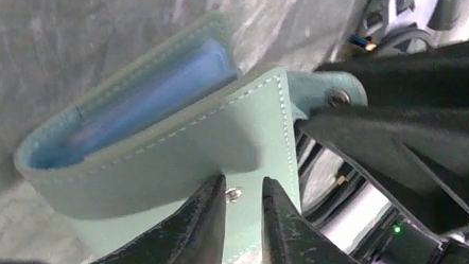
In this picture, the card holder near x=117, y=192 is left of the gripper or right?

left

